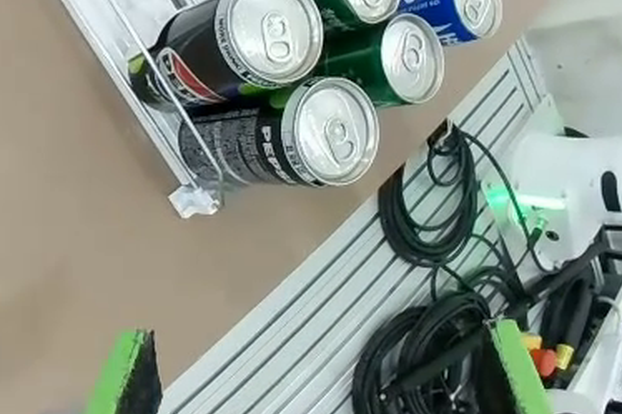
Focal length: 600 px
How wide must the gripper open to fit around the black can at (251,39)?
5.0 centimeters

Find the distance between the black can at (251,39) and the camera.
27.3 centimeters

